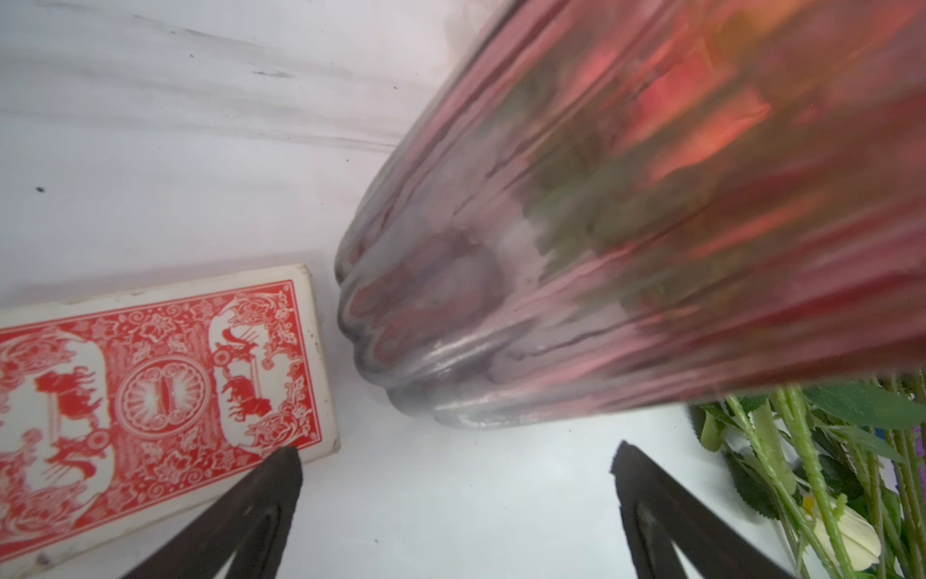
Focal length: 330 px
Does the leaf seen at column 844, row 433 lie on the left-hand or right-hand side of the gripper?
Right
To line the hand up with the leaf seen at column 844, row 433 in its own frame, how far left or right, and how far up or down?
Right: 24.7 centimeters, down: 8.7 centimeters
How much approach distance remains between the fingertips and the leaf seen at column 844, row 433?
Approximately 8.2 centimeters
